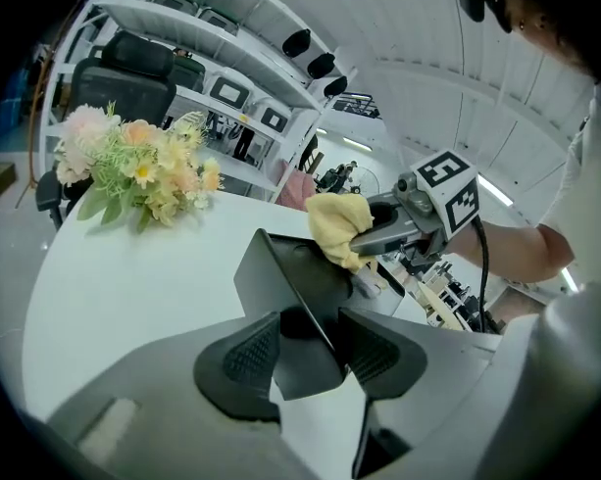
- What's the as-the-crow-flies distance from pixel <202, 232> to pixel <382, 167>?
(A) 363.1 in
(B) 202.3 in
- B
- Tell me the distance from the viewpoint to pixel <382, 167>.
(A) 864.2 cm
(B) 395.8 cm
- B
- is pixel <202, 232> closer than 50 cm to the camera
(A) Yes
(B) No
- A
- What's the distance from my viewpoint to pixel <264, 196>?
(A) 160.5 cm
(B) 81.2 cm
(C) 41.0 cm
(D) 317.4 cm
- A
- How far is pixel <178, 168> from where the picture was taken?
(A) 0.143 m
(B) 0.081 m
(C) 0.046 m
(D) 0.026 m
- A
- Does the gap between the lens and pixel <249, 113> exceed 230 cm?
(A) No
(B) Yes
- A
